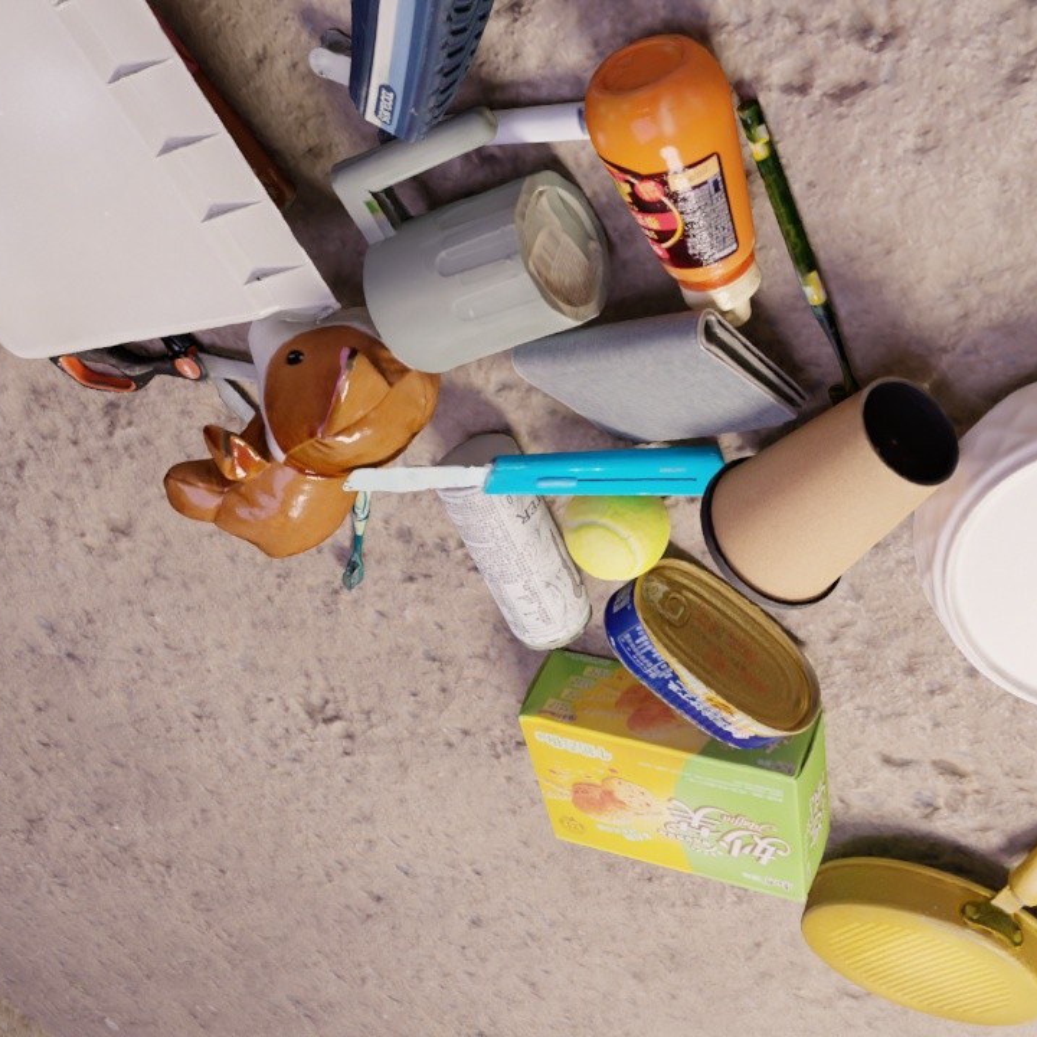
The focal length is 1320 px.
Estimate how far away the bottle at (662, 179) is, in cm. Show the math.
Edges: (616, 51), (749, 317)
Physical size across the line of sight ≈ 14.1 cm
Size in pixels = √((749 − 616)² + (317 − 51)²) = 297 px
Distance from the camera = focal length × physical size / size in pixels = 1320 × 14.1 / 297 = 62.7 cm
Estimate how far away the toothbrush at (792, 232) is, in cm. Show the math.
Edges: (747, 99), (848, 396)
Physical size across the line of sight ≈ 15.6 cm
Size in pixels = √((848 − 747)² + (396 − 99)²) = 314 px
Distance from the camera = focal length × physical size / size in pixels = 1320 × 15.6 / 314 = 65.6 cm
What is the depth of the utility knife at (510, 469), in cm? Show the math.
Edges: (351, 471), (721, 469)
Physical size across the line of sight ≈ 21.2 cm
Size in pixels = √((721 − 351)² + (471 − 469)²) = 370 px
Distance from the camera = focal length × physical size / size in pixels = 1320 × 21.2 / 370 = 75.6 cm
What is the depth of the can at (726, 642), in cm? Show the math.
Edges: (623, 586), (806, 730)
Physical size across the line of sight ≈ 15.0 cm
Size in pixels = √((806 − 623)² + (730 − 586)²) = 233 px
Distance from the camera = focal length × physical size / size in pixels = 1320 × 15.0 / 233 = 85.0 cm
